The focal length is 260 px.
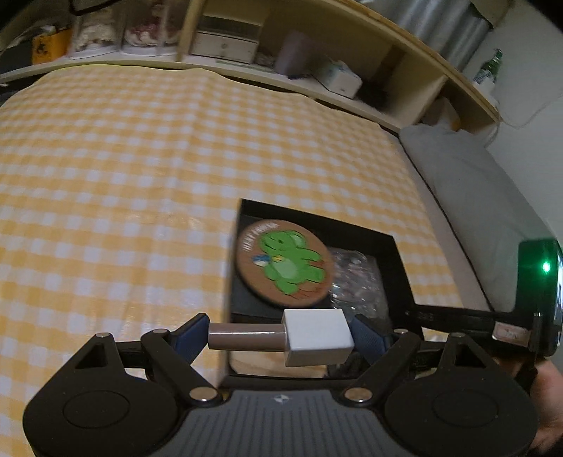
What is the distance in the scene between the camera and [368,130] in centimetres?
60.6

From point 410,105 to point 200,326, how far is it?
878 millimetres

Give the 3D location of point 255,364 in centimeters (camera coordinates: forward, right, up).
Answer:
(21.7, -2.2, -9.5)

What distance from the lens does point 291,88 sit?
56.9 cm

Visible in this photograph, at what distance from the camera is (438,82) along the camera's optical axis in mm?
544

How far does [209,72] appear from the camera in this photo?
1.550 ft

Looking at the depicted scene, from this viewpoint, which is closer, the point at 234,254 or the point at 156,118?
the point at 234,254

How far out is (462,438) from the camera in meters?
0.036

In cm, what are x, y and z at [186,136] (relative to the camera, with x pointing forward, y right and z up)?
(36.3, -14.8, 18.8)

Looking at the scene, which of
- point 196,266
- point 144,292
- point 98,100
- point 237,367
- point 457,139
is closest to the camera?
point 237,367

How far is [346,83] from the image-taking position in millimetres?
621

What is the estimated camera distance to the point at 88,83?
0.345m

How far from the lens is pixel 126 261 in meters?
0.241

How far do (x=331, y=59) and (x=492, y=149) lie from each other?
2.204 feet

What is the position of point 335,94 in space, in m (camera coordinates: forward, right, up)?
(0.650, 0.161, 0.474)

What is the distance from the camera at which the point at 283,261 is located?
24.1 centimetres

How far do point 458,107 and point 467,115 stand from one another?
2.37 inches

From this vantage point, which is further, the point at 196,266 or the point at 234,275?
the point at 196,266

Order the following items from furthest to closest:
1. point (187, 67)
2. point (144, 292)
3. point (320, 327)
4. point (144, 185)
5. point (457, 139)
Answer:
point (457, 139)
point (187, 67)
point (144, 185)
point (144, 292)
point (320, 327)

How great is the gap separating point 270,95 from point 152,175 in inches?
14.56

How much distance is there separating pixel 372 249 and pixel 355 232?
0.043 metres

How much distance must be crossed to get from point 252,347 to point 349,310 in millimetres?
171
